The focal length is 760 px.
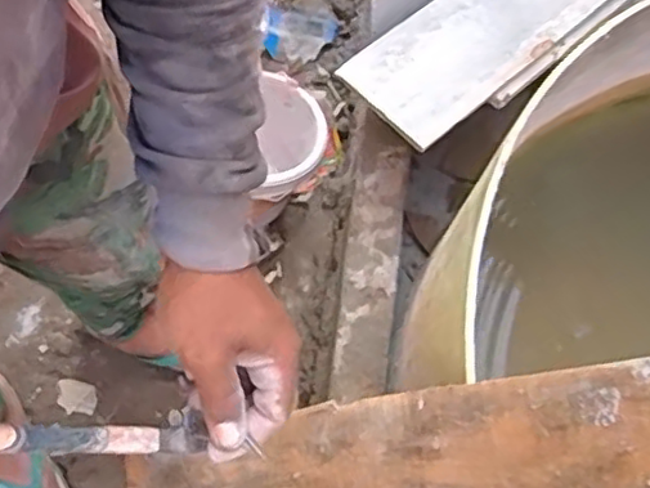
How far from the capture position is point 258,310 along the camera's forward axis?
1.508ft

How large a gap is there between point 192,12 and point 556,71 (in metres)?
0.525

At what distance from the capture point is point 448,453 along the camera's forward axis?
65.6 cm

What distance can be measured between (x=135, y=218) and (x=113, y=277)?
75 mm

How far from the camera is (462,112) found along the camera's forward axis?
1.057 metres

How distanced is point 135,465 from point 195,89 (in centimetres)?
90.7

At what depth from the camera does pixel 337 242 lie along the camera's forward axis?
1358mm

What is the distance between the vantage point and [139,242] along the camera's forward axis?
0.741 metres

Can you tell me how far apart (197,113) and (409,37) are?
739 mm

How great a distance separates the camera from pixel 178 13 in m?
0.398

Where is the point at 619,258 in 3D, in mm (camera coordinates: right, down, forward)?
(824, 36, 2348)

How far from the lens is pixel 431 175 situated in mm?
1304

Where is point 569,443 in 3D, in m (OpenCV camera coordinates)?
(0.165, 0.138, 0.570)

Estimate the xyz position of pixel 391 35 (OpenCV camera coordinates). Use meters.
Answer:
(0.089, -0.297, 1.101)

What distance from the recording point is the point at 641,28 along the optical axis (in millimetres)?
949

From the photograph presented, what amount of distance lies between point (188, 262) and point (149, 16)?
0.144 meters

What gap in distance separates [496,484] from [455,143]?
0.793 metres

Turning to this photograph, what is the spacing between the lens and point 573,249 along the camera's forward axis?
246.8 cm
